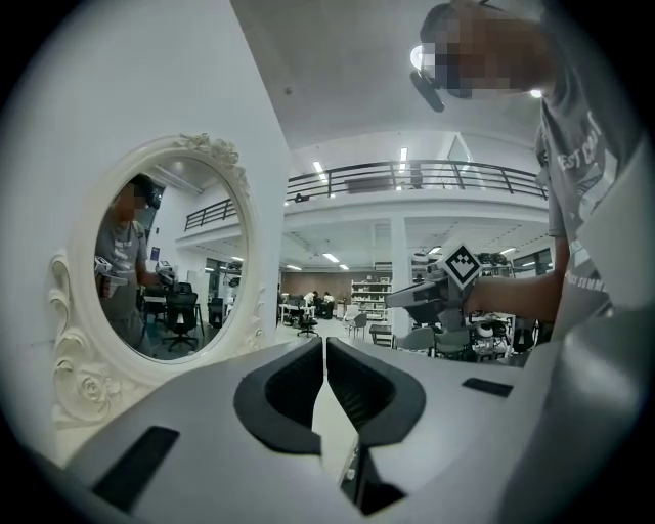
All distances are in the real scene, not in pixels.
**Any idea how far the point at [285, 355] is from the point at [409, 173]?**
11.8 feet

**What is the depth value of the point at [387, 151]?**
12.2 feet

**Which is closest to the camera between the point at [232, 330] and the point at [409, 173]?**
The point at [232, 330]

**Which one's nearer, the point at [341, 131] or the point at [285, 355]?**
The point at [285, 355]

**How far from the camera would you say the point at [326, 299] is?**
16.5 feet

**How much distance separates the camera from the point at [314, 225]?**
9.3 feet

